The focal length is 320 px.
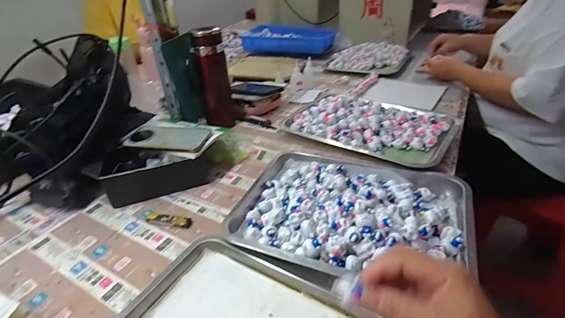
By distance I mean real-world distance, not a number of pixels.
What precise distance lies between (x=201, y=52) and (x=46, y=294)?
51.0 centimetres

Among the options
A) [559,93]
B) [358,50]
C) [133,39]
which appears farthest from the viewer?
[358,50]

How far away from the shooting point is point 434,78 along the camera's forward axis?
3.111 ft

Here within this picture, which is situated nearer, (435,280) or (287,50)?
(435,280)

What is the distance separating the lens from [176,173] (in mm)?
620

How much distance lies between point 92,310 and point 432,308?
0.421m

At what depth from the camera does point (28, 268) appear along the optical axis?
491 mm

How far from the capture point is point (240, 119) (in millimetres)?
807

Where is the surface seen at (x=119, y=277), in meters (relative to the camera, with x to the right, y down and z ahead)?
(-0.238, 0.173, 0.461)

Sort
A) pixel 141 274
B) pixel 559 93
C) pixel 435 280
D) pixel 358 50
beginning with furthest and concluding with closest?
1. pixel 358 50
2. pixel 559 93
3. pixel 141 274
4. pixel 435 280

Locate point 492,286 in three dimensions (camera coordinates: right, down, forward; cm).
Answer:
(79.0, 47.8, 118.5)

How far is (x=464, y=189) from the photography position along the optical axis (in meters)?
0.510

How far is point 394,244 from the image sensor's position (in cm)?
41.4

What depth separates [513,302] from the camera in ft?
3.713

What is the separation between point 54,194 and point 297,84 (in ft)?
2.124

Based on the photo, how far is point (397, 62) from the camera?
3.519 ft

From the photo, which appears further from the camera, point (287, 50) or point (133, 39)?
point (287, 50)

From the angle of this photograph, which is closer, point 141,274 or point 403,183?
point 141,274

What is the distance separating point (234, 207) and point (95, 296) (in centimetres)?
23.2

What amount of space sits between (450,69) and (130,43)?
920 millimetres

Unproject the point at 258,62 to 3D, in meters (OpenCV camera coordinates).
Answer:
(-0.094, -0.372, 1.213)

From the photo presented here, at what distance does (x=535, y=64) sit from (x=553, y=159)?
26.7cm

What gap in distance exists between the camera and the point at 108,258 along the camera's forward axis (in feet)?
1.619
